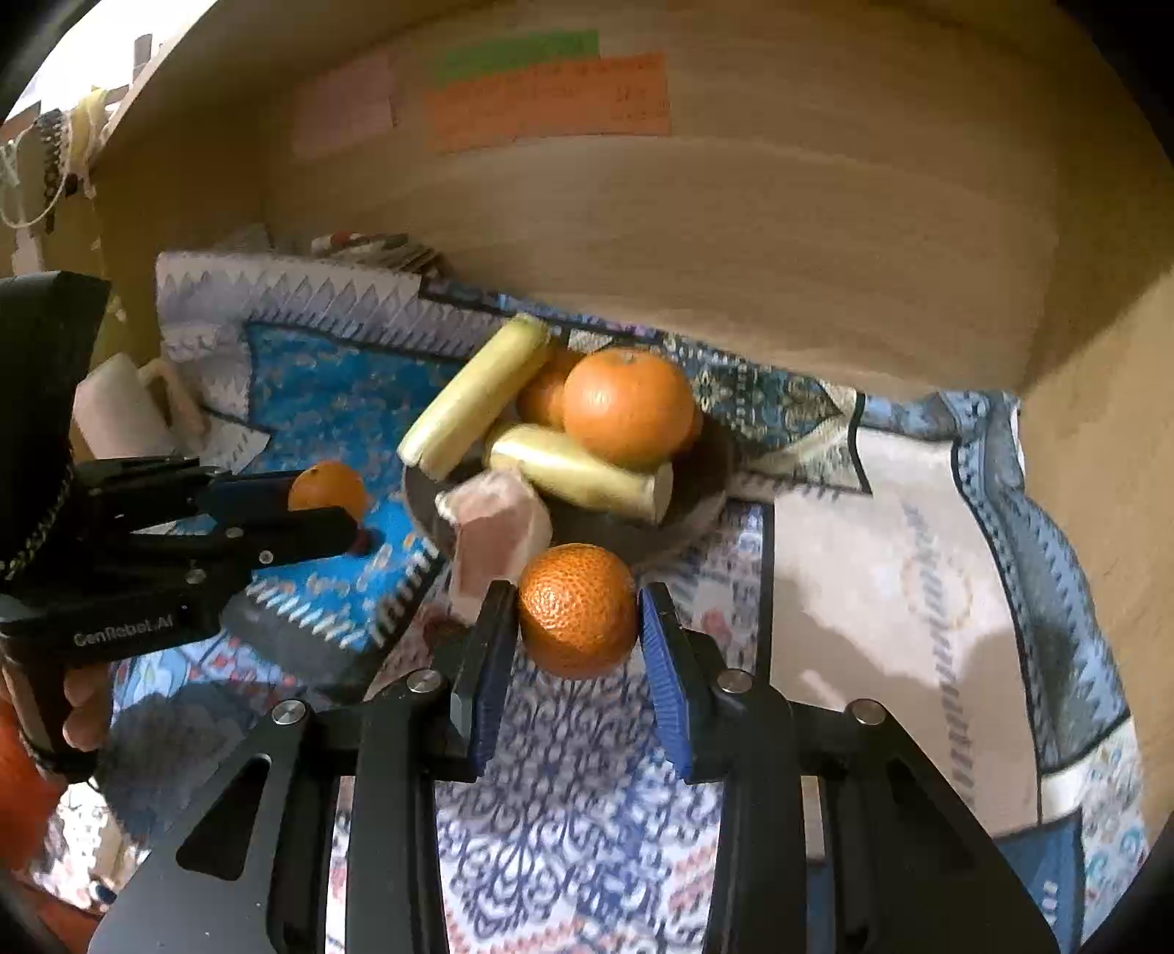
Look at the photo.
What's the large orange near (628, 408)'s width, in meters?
0.066 meters.
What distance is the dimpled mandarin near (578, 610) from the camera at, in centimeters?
10.8 centimeters.
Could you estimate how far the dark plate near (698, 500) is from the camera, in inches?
9.4 inches.
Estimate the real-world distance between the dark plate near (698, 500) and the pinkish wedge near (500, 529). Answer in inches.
4.3 inches.
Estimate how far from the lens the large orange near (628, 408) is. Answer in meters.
0.193 meters.
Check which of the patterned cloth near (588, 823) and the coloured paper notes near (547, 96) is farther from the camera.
The coloured paper notes.
